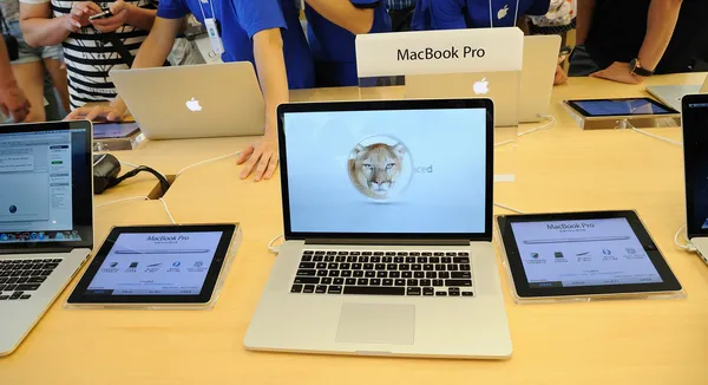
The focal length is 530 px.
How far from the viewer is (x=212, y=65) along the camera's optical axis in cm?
143

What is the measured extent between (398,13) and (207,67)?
7.12 feet

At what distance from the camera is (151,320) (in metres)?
0.91

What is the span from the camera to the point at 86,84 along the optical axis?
6.99ft

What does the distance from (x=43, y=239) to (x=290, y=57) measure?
1.05 metres

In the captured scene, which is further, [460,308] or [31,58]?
[31,58]

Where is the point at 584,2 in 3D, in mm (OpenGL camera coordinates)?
(1100, 903, -2508)

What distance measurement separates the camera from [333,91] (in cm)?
187

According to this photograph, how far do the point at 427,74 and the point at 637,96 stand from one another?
830mm

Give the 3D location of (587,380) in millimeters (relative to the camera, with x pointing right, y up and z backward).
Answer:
(320, -259, -723)

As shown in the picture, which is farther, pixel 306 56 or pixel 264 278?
pixel 306 56

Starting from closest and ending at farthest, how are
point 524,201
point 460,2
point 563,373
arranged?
point 563,373 < point 524,201 < point 460,2

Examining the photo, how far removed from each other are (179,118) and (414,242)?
0.93 m

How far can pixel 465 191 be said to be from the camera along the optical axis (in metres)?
0.98

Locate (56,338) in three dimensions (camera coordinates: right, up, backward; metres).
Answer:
(-0.50, -0.24, -0.88)

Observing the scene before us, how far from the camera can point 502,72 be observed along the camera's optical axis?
126 cm

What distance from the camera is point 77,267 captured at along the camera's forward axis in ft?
3.42

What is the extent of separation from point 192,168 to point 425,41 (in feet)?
2.38

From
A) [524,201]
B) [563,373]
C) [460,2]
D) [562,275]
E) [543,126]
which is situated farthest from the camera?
[460,2]

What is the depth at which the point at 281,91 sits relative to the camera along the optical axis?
155 centimetres

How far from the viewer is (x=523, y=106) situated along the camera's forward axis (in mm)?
1507

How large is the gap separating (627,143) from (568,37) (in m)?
0.76

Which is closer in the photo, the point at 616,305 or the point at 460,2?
the point at 616,305
